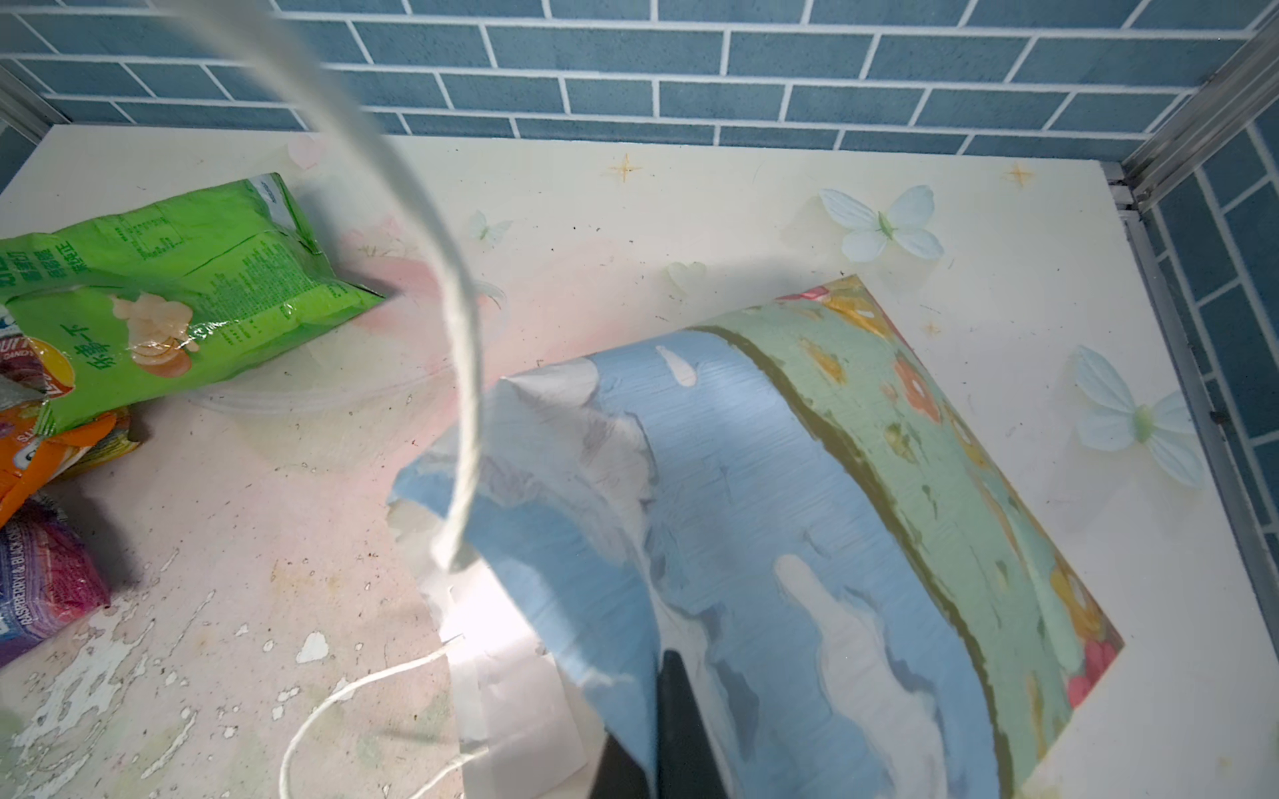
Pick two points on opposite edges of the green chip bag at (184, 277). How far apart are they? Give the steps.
True size ~ 13.6 cm
Edge pixels: (163, 200), (214, 381)
Size in pixels = sqrt((214 - 163)**2 + (381 - 200)**2) = 188 px
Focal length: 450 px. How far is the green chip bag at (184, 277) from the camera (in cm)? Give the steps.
Distance = focal length * true size / size in pixels = 450 * 13.6 / 188 = 32.6 cm
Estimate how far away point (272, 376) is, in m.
0.380
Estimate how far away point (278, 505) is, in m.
0.341
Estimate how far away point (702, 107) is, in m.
0.445
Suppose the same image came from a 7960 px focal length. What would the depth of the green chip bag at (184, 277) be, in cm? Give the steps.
Distance = focal length * true size / size in pixels = 7960 * 13.6 / 188 = 575.8 cm
